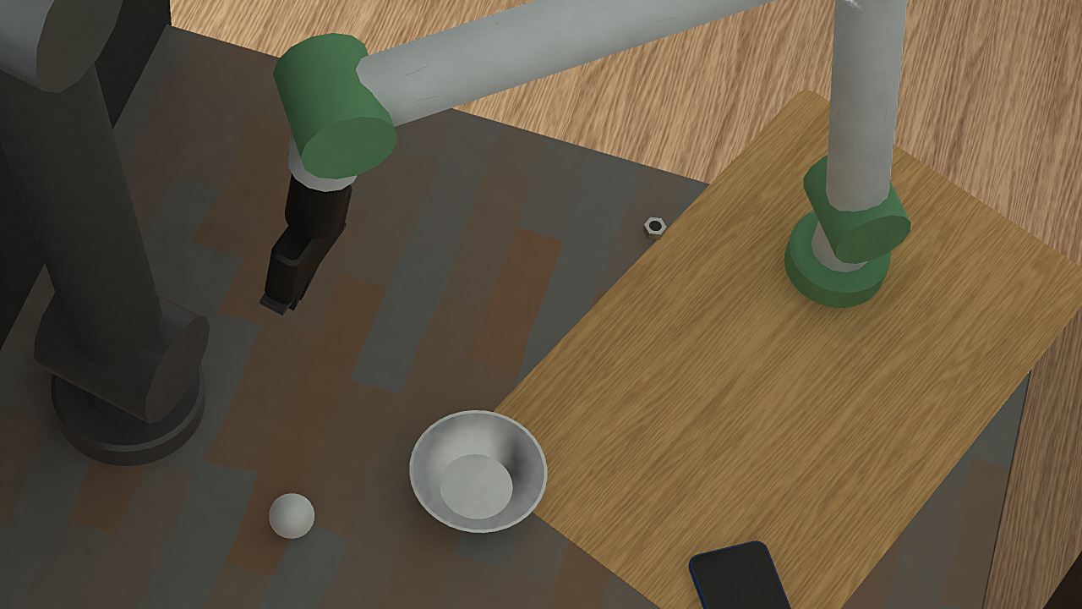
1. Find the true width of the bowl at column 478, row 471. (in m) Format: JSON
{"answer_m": 0.12}
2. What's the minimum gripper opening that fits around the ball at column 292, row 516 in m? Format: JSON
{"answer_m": 0.04}
